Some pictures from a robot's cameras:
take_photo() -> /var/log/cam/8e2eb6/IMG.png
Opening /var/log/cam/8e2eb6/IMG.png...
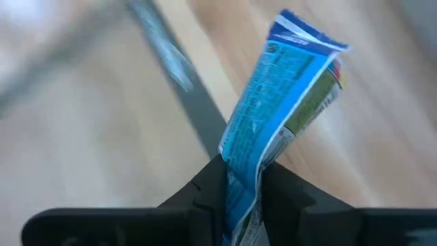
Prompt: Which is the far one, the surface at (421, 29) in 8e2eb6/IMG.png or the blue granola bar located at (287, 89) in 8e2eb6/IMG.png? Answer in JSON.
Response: {"answer": "surface at (421, 29) in 8e2eb6/IMG.png"}

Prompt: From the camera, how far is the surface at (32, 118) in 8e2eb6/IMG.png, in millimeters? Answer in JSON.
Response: {"answer_mm": 229}

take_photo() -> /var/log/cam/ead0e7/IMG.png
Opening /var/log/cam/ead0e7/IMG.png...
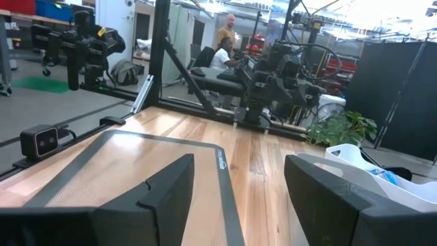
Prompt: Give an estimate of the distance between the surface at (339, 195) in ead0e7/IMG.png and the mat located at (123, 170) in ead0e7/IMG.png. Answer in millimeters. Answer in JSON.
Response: {"answer_mm": 403}

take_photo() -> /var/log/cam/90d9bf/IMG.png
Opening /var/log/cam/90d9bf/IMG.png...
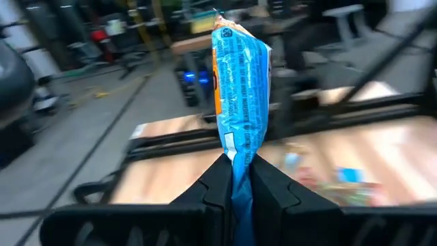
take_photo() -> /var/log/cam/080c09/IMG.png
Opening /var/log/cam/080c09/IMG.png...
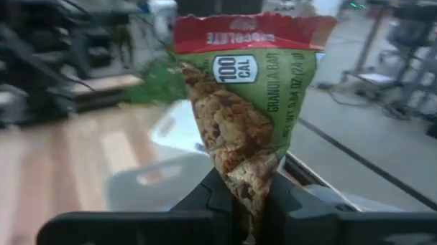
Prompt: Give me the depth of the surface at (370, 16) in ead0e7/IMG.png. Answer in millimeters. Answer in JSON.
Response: {"answer_mm": 3100}

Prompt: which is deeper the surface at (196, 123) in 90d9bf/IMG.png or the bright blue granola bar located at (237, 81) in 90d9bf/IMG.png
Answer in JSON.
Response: {"answer": "surface at (196, 123) in 90d9bf/IMG.png"}

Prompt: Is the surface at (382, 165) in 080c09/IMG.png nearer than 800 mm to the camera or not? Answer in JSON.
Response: {"answer": false}

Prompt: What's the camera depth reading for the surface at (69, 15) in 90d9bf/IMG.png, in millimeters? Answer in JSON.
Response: {"answer_mm": 4323}

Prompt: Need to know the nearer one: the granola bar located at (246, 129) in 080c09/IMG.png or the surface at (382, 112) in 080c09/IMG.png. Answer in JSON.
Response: {"answer": "granola bar located at (246, 129) in 080c09/IMG.png"}

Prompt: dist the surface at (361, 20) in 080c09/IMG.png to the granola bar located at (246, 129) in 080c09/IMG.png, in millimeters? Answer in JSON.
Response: {"answer_mm": 5092}

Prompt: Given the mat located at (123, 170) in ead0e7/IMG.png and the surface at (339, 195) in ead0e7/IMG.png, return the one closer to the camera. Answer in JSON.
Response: {"answer": "surface at (339, 195) in ead0e7/IMG.png"}

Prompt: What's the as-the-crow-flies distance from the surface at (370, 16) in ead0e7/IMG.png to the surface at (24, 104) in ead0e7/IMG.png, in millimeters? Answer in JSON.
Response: {"answer_mm": 4534}

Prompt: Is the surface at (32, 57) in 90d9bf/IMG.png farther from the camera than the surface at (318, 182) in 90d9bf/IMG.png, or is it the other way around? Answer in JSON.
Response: {"answer": "surface at (32, 57) in 90d9bf/IMG.png"}

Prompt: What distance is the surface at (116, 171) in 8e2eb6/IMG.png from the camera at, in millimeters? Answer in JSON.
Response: {"answer_mm": 188}

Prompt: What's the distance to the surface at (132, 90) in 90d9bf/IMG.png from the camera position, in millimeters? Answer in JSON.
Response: {"answer_mm": 3548}

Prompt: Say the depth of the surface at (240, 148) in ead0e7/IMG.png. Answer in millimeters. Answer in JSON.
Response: {"answer_mm": 607}

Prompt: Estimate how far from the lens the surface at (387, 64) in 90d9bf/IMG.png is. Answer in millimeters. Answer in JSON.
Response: {"answer_mm": 433}

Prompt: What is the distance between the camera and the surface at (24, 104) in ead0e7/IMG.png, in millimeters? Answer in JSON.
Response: {"answer_mm": 2449}

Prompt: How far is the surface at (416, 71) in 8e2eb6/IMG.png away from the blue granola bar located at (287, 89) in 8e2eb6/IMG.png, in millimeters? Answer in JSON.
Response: {"answer_mm": 123}

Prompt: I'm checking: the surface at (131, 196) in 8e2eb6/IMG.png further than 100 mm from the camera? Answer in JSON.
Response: {"answer": true}

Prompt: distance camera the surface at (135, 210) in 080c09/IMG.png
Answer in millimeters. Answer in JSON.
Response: {"answer_mm": 322}

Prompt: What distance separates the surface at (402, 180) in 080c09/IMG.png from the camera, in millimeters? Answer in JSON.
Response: {"answer_mm": 1701}

